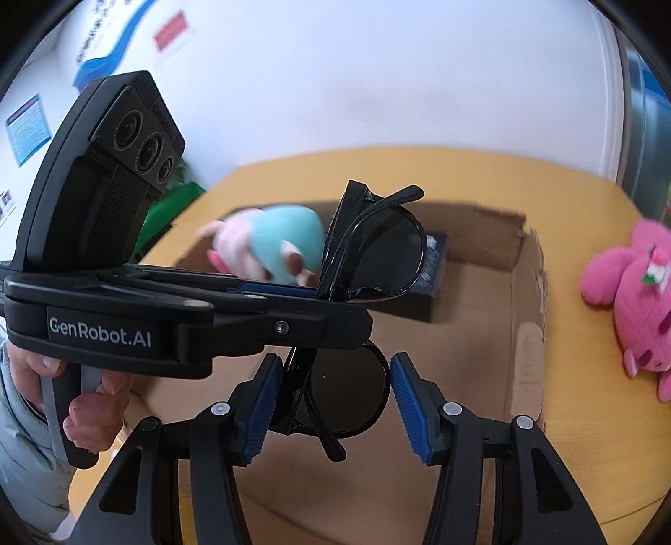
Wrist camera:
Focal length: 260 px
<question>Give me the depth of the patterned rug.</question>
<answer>No patterned rug in view, so I can't say.</answer>
<question>Find the distance between point <335, 279> and the camera.</question>
<answer>11.2 centimetres, roughly.</answer>
<question>How much distance separates the camera from point <167, 124>?</question>
<answer>I'd estimate 8.2 centimetres.</answer>
